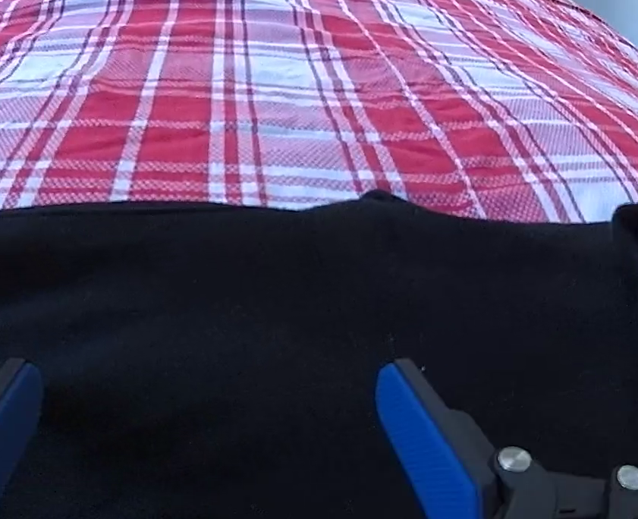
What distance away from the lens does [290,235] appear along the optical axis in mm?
151

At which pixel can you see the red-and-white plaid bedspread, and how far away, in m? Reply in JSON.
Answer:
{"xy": [221, 61], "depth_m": 0.288}

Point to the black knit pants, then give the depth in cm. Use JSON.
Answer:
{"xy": [190, 327], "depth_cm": 12.7}

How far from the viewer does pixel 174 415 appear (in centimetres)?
11.2

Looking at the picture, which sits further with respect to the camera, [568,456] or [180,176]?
[180,176]

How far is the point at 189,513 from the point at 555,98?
0.34 metres

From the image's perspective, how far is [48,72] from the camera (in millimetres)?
249

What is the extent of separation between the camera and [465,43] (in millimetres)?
390

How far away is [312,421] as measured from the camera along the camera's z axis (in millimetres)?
121

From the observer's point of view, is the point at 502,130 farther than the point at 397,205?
Yes

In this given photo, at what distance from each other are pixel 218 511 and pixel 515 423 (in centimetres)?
9.4

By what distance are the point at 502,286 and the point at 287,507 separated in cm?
10.6

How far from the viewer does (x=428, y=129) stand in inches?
10.14

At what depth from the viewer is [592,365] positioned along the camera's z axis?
0.15 m

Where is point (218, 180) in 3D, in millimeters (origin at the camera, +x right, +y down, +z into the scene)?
(-43, -35, 198)

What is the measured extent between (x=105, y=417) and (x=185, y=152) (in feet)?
0.45

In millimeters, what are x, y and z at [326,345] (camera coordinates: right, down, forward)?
(3, 25, 135)

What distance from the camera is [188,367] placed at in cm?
12.0

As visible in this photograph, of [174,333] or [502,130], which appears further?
[502,130]
